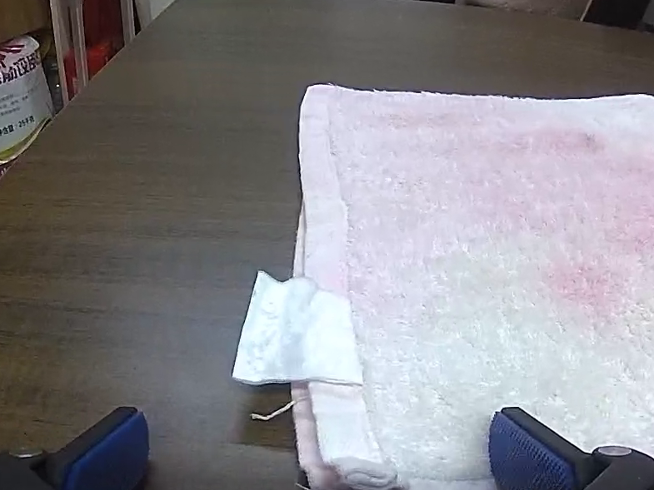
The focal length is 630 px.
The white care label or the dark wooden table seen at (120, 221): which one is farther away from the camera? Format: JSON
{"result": "dark wooden table"}
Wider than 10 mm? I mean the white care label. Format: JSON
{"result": true}
